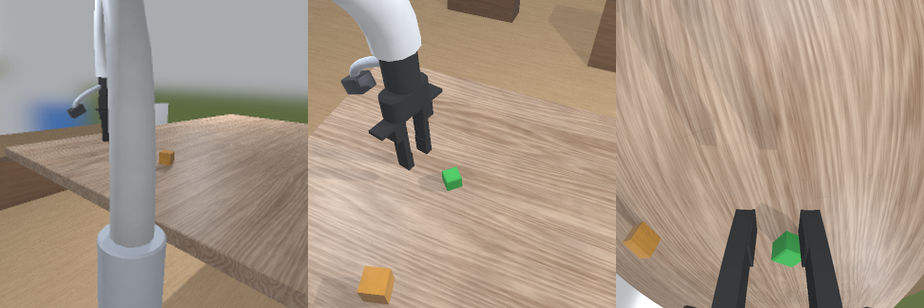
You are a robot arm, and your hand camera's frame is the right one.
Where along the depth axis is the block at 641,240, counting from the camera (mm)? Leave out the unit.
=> 164
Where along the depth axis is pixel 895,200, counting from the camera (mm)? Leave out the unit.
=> 136
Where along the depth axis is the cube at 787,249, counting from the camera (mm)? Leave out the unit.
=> 139
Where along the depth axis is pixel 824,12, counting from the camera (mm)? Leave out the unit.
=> 81
